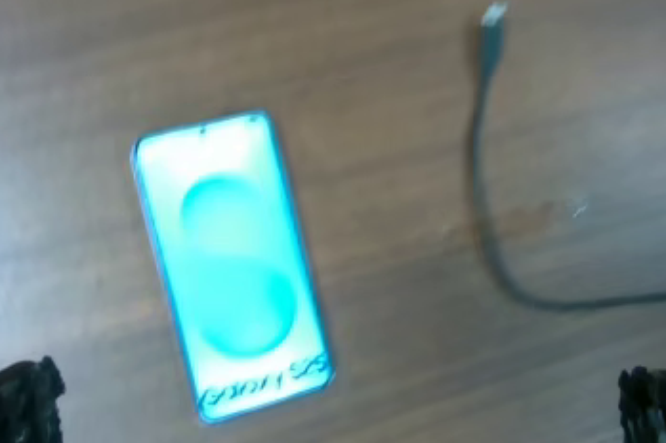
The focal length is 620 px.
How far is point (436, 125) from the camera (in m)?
0.344
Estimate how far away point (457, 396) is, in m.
0.338
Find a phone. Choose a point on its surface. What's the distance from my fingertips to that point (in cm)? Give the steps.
Where the fingertips would meet: at (346, 396), depth ≈ 9.5 cm
Phone: at (205, 165), depth ≈ 31.0 cm
Forward = object depth - fingertip depth = 31.0 - 9.5 = 21.5 cm
Right of the fingertips ≈ -7.3 cm
Down from the fingertips ≈ -4.0 cm
Straight-line distance = √(forward² + right² + down²) = √(21.5² + (-7.3)² + (-4.0)²) = 23.1 cm
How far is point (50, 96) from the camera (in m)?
0.306
